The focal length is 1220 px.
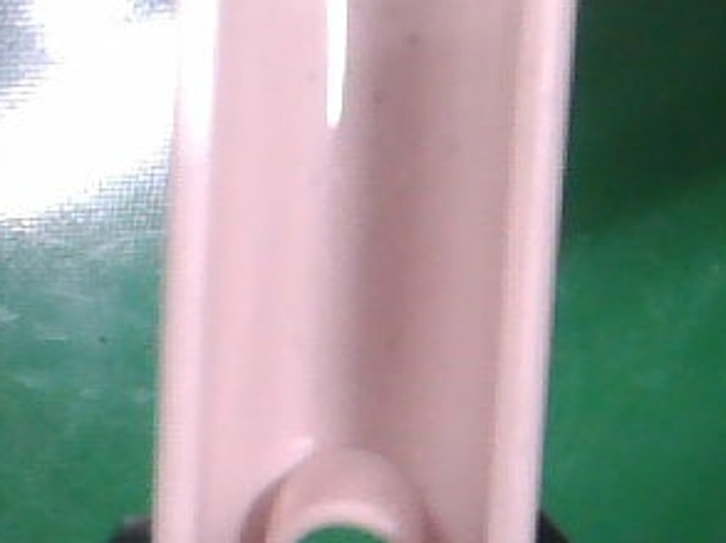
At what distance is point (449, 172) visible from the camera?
117mm

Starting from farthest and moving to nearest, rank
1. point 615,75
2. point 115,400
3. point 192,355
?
1. point 115,400
2. point 615,75
3. point 192,355

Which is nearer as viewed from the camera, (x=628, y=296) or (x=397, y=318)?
(x=397, y=318)

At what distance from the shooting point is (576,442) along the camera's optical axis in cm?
20.5

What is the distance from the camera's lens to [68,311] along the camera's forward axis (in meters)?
0.20

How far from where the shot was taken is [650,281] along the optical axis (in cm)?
19.1

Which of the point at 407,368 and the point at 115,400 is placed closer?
the point at 407,368

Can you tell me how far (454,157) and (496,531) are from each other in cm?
3.6

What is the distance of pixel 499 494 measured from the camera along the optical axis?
0.10m

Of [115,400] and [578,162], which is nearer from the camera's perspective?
[578,162]

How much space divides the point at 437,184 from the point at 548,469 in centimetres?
10.2

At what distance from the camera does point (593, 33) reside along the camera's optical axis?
0.576ft

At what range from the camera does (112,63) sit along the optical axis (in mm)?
182

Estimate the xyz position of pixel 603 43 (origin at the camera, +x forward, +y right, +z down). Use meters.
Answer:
(0.176, 0.034, -0.032)

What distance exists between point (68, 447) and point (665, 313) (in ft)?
0.34

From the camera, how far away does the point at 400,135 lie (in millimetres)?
120

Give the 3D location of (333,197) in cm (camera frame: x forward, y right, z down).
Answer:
(12.2, -0.3, -0.7)

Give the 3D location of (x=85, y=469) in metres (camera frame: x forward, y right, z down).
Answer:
(0.214, -0.049, 0.035)

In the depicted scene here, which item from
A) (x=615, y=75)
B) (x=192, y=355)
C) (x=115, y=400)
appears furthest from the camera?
(x=115, y=400)

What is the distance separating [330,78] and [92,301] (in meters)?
0.09

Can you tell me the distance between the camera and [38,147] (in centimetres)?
18.8

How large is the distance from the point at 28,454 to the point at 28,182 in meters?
0.05
